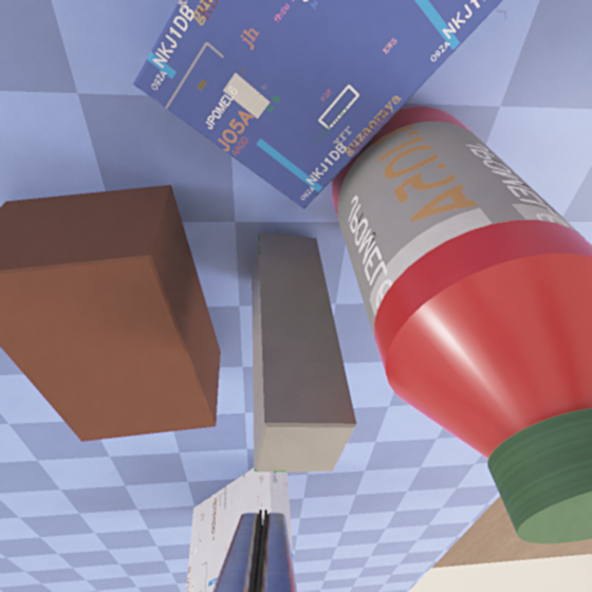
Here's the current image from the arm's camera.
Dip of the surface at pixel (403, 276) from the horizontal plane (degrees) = 89
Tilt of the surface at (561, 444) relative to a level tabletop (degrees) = 90
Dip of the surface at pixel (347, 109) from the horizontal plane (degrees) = 0
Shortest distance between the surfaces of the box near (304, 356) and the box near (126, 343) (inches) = 1.0
